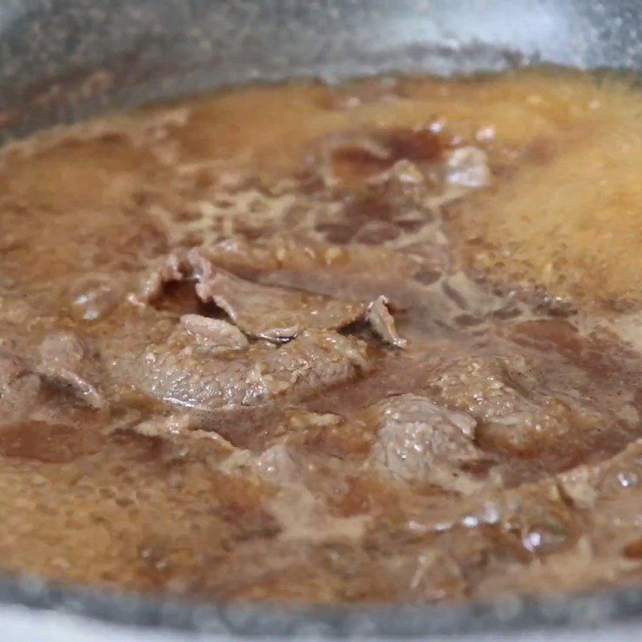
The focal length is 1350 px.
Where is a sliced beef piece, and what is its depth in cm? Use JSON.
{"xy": [265, 302], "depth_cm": 38.5}
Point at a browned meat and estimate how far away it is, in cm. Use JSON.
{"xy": [241, 369], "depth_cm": 35.9}
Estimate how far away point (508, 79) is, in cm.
49.7
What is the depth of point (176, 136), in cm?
47.8
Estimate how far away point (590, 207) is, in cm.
42.4
